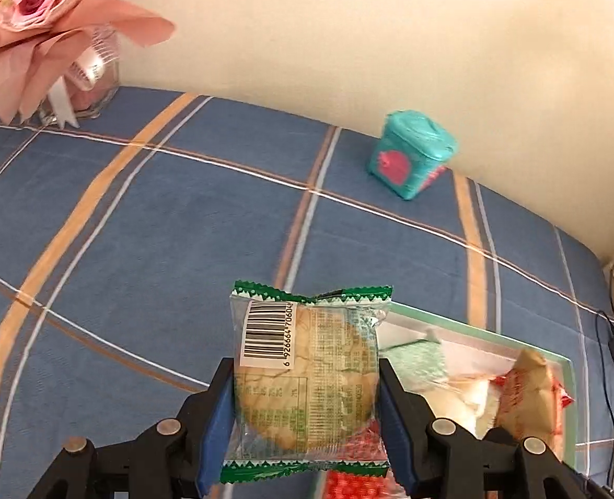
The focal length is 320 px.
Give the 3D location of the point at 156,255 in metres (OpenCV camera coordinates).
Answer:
(-0.136, 0.003, 0.269)

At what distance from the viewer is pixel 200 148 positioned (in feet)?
1.184

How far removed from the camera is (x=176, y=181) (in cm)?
32.3

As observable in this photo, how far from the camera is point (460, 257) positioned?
347 mm

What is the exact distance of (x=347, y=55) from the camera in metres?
0.406

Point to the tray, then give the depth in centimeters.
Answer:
(559,370), 27.9 centimeters

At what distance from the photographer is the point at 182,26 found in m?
0.394

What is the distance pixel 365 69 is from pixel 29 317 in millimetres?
511

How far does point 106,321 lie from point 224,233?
5.35 inches

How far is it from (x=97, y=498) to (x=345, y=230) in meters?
0.308

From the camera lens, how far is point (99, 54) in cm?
27.1

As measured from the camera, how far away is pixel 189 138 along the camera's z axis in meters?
0.370

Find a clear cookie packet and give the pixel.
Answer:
(307,380)

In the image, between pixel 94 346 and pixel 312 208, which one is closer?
pixel 94 346

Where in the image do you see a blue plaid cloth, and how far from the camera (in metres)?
(120, 250), 0.264 metres

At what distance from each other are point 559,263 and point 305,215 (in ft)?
1.415

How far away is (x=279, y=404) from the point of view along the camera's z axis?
9.4 centimetres

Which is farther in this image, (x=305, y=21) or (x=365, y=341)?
(x=305, y=21)

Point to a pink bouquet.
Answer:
[47, 20]

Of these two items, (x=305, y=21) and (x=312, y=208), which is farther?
(x=305, y=21)

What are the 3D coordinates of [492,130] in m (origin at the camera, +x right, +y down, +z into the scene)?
(0.294, -0.197, 0.428)

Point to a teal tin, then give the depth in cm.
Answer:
(410, 153), 34.1 cm
